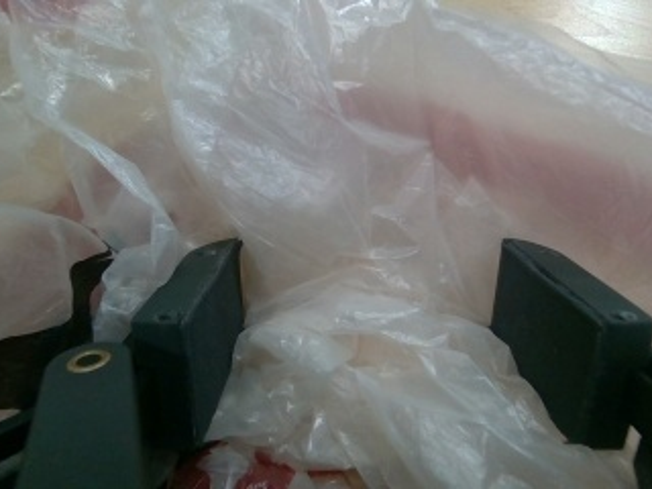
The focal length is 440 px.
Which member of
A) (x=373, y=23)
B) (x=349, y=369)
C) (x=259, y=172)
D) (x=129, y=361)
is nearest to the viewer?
(x=129, y=361)

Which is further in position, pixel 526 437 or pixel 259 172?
pixel 259 172

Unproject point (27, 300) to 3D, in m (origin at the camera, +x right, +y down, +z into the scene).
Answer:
(-0.065, 0.012, 0.096)

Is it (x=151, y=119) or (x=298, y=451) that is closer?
(x=298, y=451)

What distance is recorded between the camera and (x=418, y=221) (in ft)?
0.356

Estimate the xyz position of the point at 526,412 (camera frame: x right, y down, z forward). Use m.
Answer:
(0.037, 0.031, 0.081)

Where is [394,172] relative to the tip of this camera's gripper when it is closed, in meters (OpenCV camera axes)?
(0.007, -0.025, 0.003)

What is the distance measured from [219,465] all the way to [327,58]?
10.6cm

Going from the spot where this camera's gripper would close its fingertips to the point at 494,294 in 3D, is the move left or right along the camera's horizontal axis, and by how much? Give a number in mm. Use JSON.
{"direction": "right", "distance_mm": 28}

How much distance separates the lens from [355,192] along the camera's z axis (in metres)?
0.110

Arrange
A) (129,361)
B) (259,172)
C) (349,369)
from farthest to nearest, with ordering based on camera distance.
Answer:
(259,172)
(349,369)
(129,361)

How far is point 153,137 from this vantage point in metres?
0.122

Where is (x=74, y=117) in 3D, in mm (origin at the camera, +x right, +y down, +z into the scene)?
(-75, -38, 133)

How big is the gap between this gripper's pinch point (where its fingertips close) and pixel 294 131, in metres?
0.040

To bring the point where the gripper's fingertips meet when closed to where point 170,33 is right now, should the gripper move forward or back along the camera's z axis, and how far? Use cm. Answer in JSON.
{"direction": "forward", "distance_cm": 2.5}

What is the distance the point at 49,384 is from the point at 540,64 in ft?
0.437

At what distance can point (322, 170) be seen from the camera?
0.366 feet

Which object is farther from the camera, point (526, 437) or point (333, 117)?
point (333, 117)

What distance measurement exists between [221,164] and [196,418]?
6.0cm

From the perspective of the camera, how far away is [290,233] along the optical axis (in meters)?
0.103

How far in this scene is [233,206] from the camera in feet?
0.338

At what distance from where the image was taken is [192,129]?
0.113 meters

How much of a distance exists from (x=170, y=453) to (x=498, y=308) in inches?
2.82

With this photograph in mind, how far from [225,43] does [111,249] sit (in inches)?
2.62

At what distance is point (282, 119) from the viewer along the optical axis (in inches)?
4.54

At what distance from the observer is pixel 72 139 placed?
0.124m
